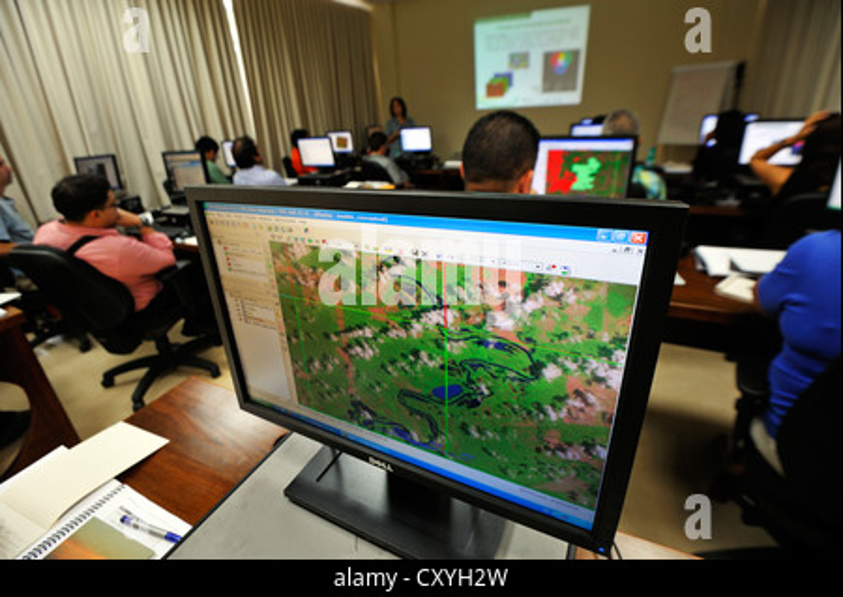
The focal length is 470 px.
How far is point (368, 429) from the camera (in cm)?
62.3
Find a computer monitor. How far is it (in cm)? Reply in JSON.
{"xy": [446, 350], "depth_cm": 51.9}
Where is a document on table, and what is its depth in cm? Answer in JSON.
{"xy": [737, 261], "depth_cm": 146.7}
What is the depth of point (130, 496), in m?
0.69
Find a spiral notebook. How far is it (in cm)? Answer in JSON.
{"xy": [107, 528], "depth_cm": 64.7}
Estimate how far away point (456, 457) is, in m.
0.57
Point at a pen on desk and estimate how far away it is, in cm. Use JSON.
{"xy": [147, 526], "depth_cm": 65.0}
